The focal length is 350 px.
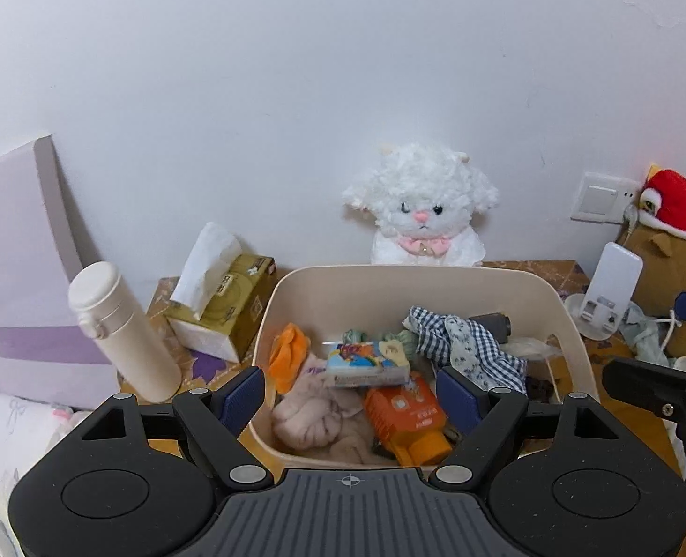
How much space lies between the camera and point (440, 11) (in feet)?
0.956

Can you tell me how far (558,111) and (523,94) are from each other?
6.7cm

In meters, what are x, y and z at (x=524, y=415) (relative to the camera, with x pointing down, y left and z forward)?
(0.038, -0.050, 0.082)

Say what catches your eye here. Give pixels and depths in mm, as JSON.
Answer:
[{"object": "beige bin", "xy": [572, 344], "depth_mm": 292}]

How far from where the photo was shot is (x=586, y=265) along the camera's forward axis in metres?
0.577

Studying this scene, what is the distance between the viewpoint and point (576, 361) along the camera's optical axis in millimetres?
281

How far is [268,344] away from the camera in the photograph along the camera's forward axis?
0.318 m

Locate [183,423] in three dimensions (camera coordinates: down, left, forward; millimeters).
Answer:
(37, 41, 78)

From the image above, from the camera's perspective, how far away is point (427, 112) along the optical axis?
37.8cm

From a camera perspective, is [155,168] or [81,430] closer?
[81,430]

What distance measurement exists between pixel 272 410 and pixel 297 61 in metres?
0.367

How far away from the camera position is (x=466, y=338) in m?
0.292

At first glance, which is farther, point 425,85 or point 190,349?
point 190,349

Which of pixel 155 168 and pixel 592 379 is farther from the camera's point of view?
pixel 155 168

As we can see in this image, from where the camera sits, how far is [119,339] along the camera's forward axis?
0.946 feet

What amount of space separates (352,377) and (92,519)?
244 millimetres

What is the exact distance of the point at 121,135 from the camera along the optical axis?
390mm

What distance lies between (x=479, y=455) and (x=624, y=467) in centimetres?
3.4
